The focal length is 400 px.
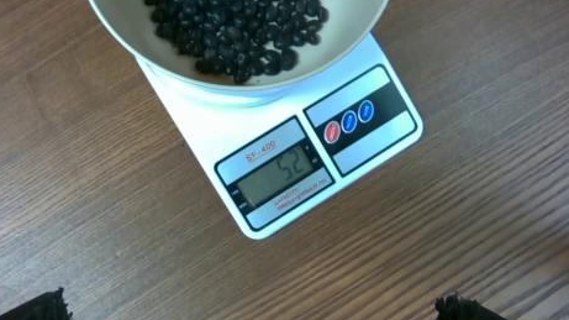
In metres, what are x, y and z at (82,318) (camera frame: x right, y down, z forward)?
(-0.143, 0.112, 0.271)

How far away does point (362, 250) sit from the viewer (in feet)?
0.979

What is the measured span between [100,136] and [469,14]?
301 millimetres

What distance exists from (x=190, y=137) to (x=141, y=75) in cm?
6.8

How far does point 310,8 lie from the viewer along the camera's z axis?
0.873 feet

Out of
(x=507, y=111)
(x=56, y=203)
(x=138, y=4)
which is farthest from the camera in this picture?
(x=507, y=111)

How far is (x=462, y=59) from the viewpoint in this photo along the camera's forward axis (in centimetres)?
32.4

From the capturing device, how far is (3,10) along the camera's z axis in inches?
11.41

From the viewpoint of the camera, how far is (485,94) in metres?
0.322

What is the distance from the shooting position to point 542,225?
0.315 m

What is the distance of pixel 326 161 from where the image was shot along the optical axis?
0.285 meters

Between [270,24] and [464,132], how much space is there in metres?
0.171

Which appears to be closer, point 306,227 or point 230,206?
point 230,206

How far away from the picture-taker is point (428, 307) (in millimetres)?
299

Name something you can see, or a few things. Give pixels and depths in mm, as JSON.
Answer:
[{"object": "round plain white bowl", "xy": [109, 8], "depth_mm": 210}, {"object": "grey display", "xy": [282, 172], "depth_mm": 279}]

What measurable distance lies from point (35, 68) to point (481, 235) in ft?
1.173

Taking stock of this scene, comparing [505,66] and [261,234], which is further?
[505,66]

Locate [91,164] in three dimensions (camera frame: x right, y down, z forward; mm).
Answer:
(-140, 4, 284)
